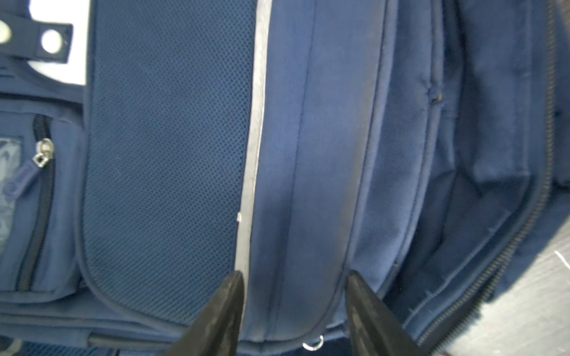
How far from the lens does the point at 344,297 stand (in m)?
0.094

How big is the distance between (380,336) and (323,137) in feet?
0.233

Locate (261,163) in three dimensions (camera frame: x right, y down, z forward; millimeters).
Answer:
(-14, -3, 93)

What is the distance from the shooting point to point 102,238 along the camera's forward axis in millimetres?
109

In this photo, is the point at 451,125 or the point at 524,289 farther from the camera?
the point at 524,289

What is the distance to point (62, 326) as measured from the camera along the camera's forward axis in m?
0.122

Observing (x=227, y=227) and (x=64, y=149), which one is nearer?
(x=227, y=227)

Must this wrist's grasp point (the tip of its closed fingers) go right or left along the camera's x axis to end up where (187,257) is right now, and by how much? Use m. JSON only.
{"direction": "left", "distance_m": 0.052}

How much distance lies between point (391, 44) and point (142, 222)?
0.140 meters

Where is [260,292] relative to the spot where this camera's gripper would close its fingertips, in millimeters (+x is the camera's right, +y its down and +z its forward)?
(-15, 5, 4)

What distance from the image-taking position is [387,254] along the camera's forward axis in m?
0.104

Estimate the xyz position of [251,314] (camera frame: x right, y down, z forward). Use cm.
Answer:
(-2.0, 6.6, 9.8)

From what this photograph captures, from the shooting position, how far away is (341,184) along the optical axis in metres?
0.089

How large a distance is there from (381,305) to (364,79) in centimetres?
8.3

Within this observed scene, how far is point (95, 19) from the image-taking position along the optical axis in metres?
0.104

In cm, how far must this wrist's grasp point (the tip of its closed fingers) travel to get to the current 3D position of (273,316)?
1.9

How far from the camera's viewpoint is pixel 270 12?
0.086m

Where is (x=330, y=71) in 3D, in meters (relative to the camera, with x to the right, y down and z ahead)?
(0.017, -0.040, 0.086)

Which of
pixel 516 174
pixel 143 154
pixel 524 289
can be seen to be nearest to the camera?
pixel 516 174

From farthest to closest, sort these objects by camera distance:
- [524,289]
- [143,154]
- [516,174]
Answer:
[524,289]
[143,154]
[516,174]

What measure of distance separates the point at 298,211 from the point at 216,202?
0.040 metres

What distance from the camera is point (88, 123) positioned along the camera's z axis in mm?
108

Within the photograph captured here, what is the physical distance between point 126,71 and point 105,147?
3.9 cm

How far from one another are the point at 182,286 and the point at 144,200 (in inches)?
1.80

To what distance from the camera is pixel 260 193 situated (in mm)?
95

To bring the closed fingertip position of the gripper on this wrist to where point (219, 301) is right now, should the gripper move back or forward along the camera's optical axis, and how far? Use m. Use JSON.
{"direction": "back", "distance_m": 0.026}

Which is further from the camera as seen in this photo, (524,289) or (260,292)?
(524,289)
